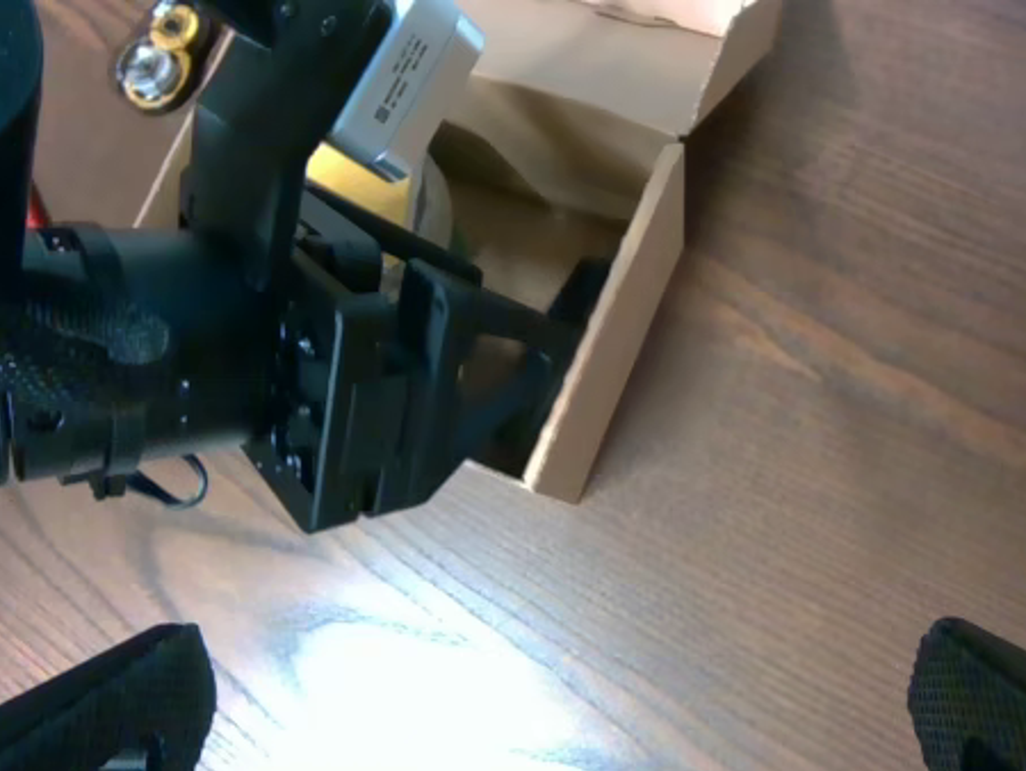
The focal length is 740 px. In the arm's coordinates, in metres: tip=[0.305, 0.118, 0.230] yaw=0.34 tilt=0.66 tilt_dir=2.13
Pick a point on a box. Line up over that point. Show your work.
Box: at (600, 78)
Where the gripper would land: (649, 601)
Gap right in the image ≈ -0.009 m
Gap up in the image ≈ 0.195 m
Image right, in the arm's axes = (cos(yaw), sin(yaw)) = (cos(0.34), sin(0.34)) = (0.943, 0.333)
Image up, in the arm's axes = (-sin(yaw), cos(yaw)) = (-0.333, 0.943)
Move = gap right × image right + gap up × image up = -0.009 × (0.943, 0.333) + 0.195 × (-0.333, 0.943) = (-0.073, 0.181) m
Target = tip + move = (0.305, 0.118) + (-0.073, 0.181) = (0.232, 0.299) m
Length of the move = √((-0.073)² + 0.181²) = 0.195 m
Lined up before moving (within 0.02 m)? 0.195 ≥ 0.02, so no
